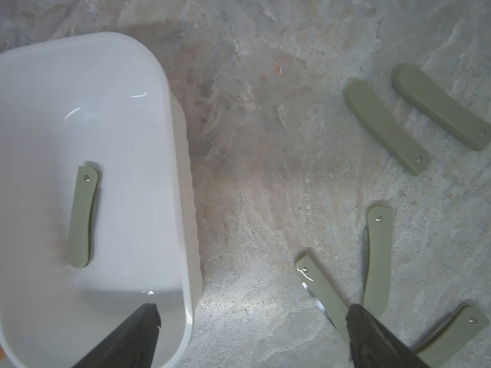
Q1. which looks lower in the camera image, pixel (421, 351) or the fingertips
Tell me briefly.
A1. In the camera image, pixel (421, 351) appears lower than the fingertips.

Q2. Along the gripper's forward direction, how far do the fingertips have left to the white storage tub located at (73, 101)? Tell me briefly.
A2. About 6.4 inches, forward only.

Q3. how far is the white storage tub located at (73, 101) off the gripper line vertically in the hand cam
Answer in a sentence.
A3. Offset is 2.8 inches up.

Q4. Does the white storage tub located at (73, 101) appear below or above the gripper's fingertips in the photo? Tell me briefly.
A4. The white storage tub located at (73, 101) appears above the gripper's fingertips in the photo.

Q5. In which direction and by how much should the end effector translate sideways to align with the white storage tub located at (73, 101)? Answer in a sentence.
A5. That's 7.2 inches left.

